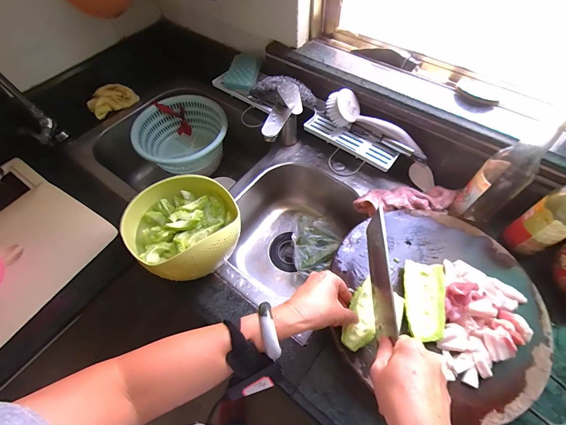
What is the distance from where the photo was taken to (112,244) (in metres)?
0.587

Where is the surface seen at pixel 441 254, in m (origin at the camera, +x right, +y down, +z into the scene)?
(0.287, 0.076, 0.525)

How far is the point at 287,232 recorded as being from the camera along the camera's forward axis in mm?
776

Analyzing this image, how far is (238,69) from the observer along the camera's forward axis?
0.737 m

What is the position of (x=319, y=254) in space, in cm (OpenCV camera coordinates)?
(8.3, 9.7, 66.9)

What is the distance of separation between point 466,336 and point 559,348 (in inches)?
7.58

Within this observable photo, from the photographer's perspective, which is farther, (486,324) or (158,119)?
(158,119)

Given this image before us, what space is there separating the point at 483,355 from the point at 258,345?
33.3 cm

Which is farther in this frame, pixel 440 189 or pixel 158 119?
pixel 158 119

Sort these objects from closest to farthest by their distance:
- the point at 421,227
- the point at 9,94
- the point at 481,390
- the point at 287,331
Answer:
1. the point at 287,331
2. the point at 481,390
3. the point at 421,227
4. the point at 9,94

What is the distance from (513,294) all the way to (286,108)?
529mm

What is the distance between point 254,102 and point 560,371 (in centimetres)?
79.3

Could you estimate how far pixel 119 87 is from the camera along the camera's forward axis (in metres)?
0.802

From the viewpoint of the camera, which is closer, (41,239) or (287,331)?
(287,331)

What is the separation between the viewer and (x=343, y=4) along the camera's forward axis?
0.674m

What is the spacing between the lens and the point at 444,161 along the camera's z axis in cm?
60.7

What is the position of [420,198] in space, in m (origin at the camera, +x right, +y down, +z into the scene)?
(0.278, -0.027, 0.587)

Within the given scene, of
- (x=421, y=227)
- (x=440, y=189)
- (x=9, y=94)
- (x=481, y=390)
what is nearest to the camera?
(x=481, y=390)

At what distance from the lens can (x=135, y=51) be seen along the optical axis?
0.955 m

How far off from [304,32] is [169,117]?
0.465m

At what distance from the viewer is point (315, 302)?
0.382 meters

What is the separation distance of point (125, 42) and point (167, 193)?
61.4cm

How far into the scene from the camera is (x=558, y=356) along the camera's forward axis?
18.76 inches
